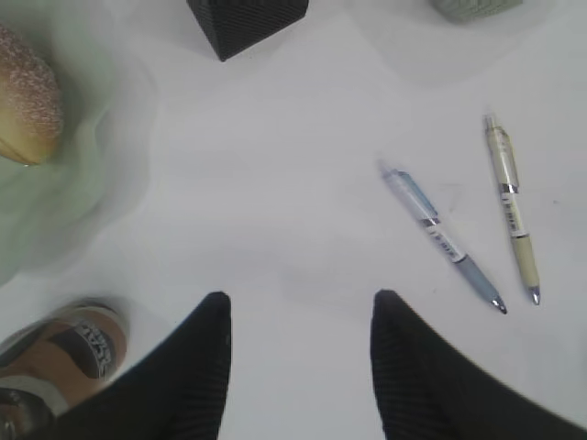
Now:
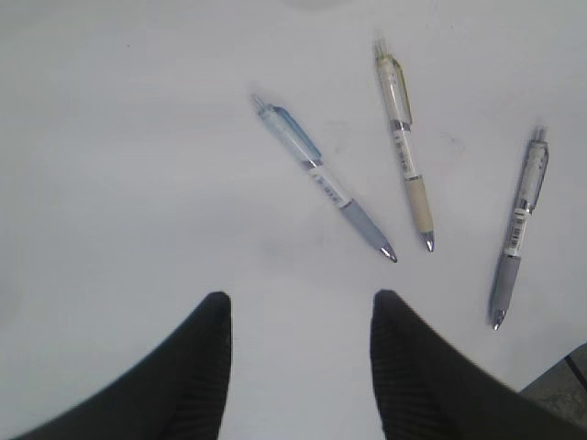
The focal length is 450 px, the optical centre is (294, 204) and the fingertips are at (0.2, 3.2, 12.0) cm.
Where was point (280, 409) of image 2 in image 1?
out of view
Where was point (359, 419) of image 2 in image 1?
out of view
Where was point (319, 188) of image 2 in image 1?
[436, 244]
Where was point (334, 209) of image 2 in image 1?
[449, 263]
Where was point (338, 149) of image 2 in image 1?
[452, 209]
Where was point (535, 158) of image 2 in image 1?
out of view
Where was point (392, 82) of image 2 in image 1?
[502, 151]
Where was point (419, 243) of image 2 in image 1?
[526, 296]
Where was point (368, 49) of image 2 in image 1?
[478, 122]
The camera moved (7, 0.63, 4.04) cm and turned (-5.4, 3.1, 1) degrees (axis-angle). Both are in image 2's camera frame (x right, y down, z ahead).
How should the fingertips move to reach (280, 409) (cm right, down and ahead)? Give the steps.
Same point in image 1: out of view, so can't triangulate
Depth by eye ≈ 31.3 cm
Right of the camera ≈ -1.0 cm
Down from the camera ≈ 14.1 cm
Offset = (right, down, depth) − fingertips = (-1.0, 14.1, 31.3) − (0.2, 3.2, 12.0) = (-1.2, 10.9, 19.3) cm
Between the fingers? no
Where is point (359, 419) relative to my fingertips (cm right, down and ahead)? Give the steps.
Same point in image 1: out of view, so can't triangulate
Depth by eye ≈ 32.3 cm
Right of the camera ≈ 4.6 cm
Down from the camera ≈ 15.2 cm
Offset = (right, down, depth) − fingertips = (4.6, 15.2, 32.3) − (0.2, 3.2, 12.0) = (4.4, 12.0, 20.3) cm
Between the fingers? no
